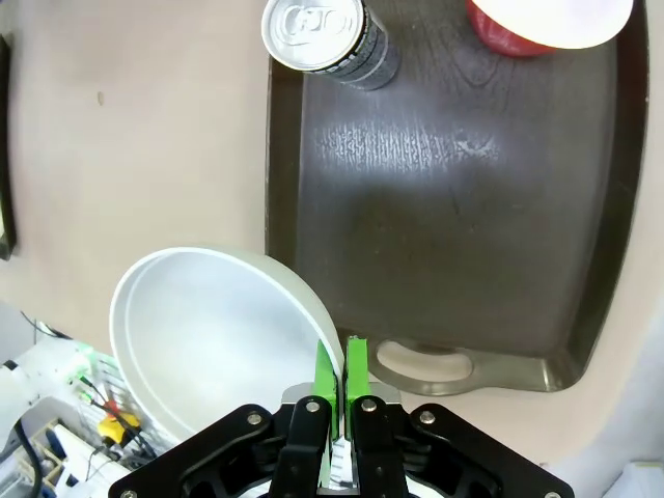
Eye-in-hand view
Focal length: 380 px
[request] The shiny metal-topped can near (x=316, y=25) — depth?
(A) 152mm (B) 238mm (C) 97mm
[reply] A
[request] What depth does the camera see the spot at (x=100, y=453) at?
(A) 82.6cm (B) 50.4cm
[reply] A
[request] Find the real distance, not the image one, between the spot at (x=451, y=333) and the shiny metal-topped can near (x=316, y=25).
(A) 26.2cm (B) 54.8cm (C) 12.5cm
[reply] A
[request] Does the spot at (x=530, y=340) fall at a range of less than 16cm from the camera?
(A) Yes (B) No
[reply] B
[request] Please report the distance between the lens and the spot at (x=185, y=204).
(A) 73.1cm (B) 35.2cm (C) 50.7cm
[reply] B
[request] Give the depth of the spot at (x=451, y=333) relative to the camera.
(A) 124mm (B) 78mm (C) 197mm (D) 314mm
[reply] D
